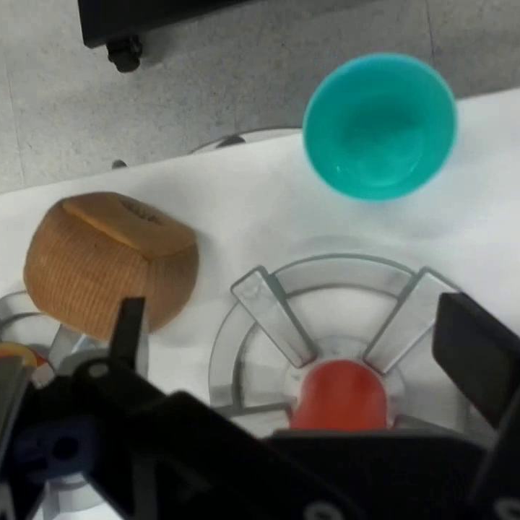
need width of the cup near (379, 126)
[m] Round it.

approx. 0.05 m

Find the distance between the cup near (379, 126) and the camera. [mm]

approx. 203 mm

